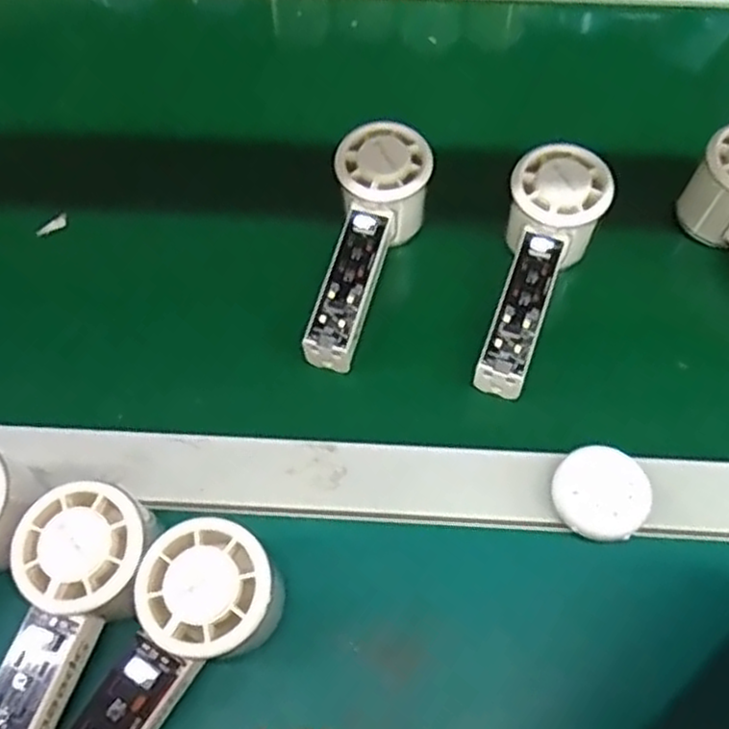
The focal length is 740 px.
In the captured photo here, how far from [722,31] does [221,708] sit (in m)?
0.756

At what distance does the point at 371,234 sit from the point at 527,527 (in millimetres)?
191

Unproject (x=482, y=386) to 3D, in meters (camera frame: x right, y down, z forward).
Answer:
(0.067, 0.012, 0.421)

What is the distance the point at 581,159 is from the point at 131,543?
33.0 centimetres

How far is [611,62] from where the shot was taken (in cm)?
75.4

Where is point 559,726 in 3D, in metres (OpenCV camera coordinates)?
(0.093, 0.172, 0.352)

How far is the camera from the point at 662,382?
1.719 feet

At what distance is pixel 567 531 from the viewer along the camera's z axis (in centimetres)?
38.5

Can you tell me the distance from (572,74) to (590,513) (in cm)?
54.7

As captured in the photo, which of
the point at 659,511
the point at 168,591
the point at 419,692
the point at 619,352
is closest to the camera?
the point at 168,591

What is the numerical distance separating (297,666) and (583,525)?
0.513 feet

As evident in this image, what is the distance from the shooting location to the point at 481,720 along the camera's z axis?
1.149 ft

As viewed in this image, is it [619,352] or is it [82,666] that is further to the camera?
[619,352]

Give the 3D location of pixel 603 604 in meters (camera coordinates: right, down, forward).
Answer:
(0.121, 0.121, 0.374)

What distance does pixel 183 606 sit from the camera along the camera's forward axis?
31.0cm

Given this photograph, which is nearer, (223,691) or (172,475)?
(223,691)

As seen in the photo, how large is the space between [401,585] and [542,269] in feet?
0.639

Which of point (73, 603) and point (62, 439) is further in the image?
point (62, 439)

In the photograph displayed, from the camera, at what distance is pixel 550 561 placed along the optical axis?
1.253ft

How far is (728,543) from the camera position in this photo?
14.97 inches

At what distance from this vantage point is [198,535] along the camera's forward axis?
0.322m

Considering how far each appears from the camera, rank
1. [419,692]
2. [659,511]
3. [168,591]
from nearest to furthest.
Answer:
[168,591] < [419,692] < [659,511]

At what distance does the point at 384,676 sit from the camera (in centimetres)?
35.5
